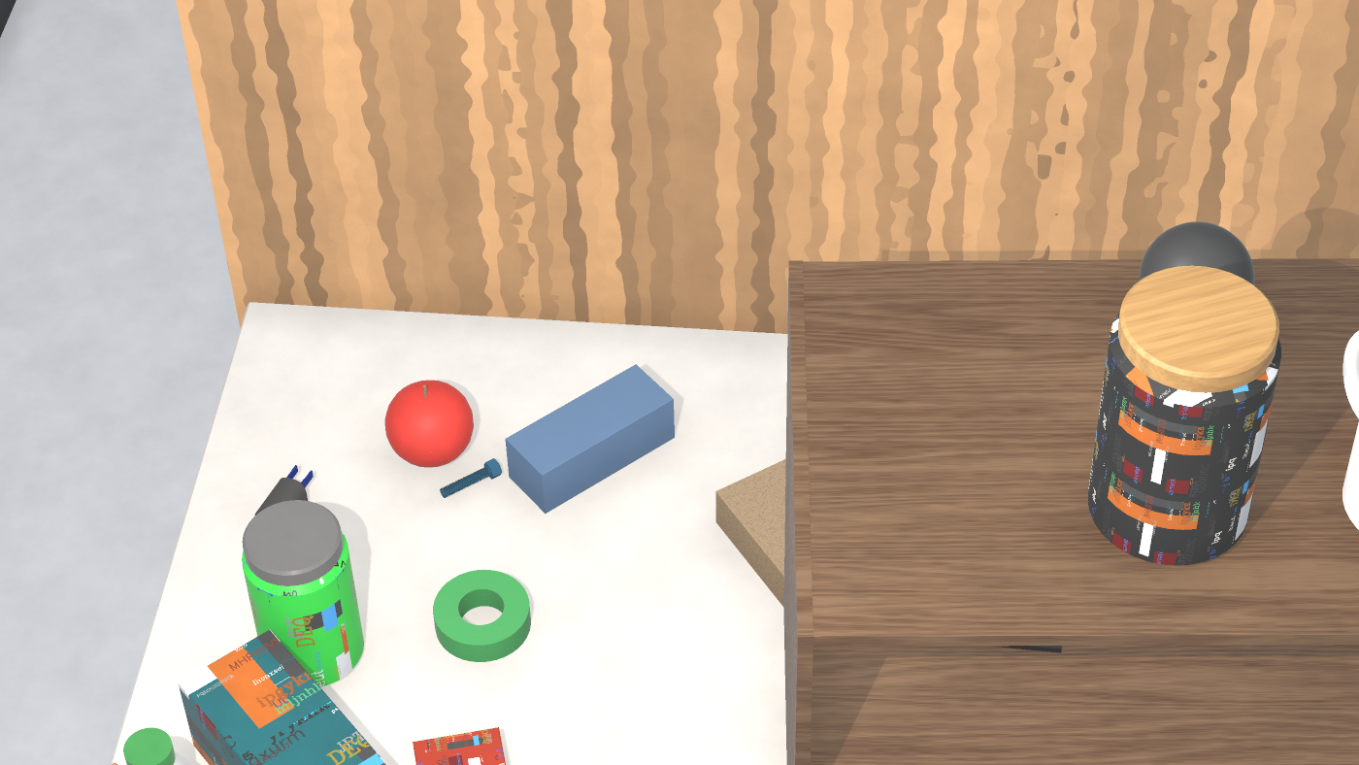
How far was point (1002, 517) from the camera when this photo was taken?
1.502m

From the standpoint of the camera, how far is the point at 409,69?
1925 millimetres

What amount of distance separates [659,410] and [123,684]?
3.004 feet

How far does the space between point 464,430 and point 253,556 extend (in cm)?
24.2

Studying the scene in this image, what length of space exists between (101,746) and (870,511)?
1.322 m

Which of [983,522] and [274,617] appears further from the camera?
[274,617]

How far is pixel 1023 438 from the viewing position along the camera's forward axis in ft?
5.062

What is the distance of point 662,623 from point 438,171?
0.380 meters

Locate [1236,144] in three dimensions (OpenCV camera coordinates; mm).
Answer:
(391, -167, 1897)

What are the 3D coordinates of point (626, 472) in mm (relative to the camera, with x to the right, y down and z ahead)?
(-39, 66, 1986)

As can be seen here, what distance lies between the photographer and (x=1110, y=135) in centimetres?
190.3

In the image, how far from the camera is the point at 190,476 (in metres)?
2.852

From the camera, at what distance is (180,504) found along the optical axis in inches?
111.25

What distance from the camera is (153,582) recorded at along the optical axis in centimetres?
275.4

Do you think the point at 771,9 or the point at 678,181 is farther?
the point at 678,181

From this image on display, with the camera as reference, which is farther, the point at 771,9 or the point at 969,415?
the point at 771,9

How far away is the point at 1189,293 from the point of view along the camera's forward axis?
1.405m
